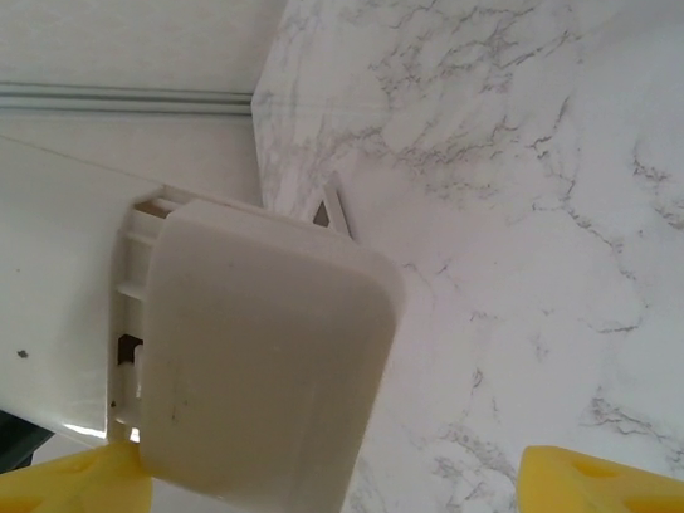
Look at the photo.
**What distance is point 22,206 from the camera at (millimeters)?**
73 millimeters

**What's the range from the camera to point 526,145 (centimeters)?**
24.5 centimeters

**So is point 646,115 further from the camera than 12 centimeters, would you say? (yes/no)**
yes

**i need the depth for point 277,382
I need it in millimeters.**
71 millimeters

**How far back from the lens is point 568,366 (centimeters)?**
22.8 centimeters

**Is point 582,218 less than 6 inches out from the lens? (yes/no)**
no

